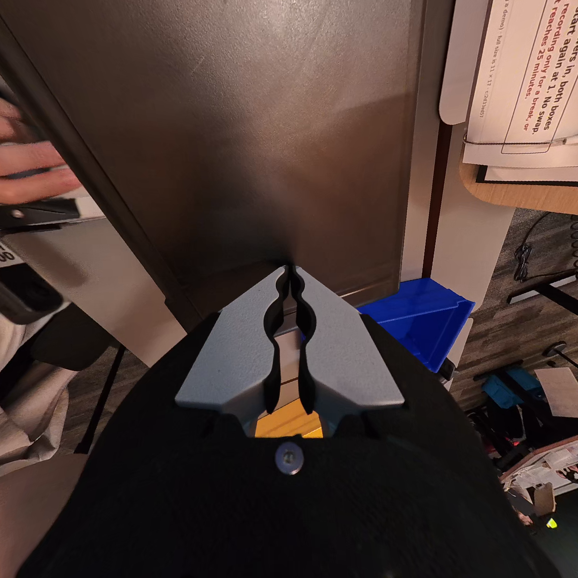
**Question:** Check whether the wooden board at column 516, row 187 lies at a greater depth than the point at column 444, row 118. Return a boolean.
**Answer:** false

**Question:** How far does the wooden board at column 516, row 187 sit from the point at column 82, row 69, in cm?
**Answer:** 35.7 centimetres

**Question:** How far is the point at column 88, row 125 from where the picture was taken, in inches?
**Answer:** 3.7 inches

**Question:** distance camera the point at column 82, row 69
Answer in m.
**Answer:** 0.085 metres

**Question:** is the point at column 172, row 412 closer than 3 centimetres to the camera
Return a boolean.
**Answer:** false

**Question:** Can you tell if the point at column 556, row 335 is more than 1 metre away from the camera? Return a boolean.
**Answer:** true

